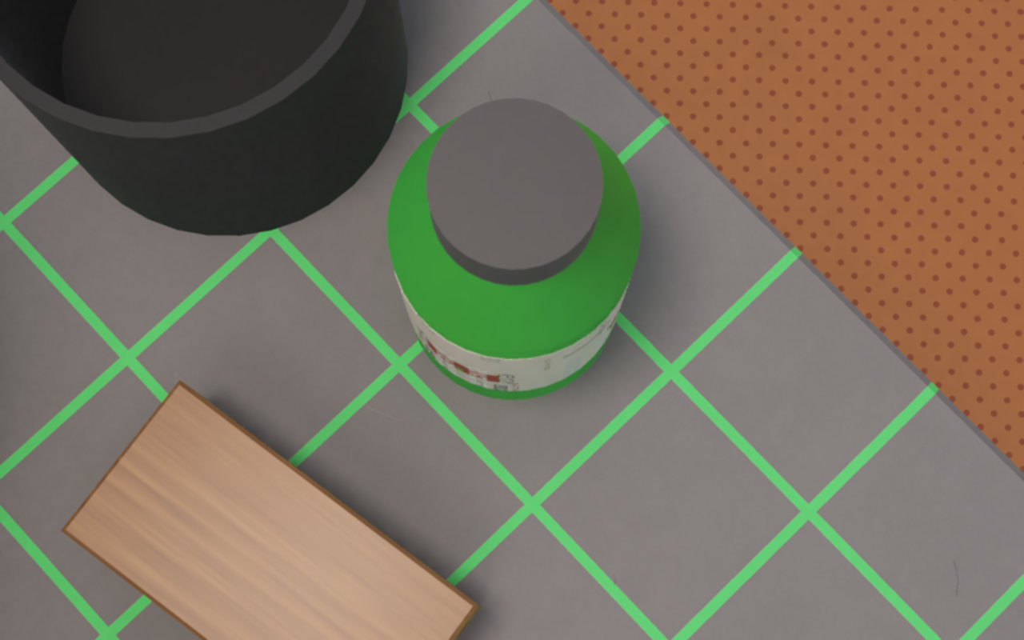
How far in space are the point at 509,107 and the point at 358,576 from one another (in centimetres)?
10.6

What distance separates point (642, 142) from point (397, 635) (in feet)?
0.421

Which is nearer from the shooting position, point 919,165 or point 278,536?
point 278,536

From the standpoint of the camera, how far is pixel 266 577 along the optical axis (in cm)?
31.8

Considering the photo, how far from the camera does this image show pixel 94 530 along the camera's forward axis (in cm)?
32.0

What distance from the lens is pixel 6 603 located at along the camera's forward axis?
348mm

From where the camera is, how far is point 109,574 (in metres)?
0.349

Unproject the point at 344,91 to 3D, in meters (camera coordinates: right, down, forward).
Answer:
(-0.033, -0.045, 0.312)

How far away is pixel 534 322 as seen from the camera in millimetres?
285

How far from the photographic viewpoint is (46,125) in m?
0.312

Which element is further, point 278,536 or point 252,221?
point 252,221

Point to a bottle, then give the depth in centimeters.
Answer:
(513, 246), 26.4 centimeters

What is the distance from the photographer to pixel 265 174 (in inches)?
12.75

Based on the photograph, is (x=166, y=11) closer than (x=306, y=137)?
No

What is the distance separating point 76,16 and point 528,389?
13.9cm

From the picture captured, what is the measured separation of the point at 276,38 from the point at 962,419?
180mm

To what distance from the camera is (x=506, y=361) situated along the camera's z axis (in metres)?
0.302

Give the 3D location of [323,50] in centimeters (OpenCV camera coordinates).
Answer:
(-3.5, -5.0, 29.2)
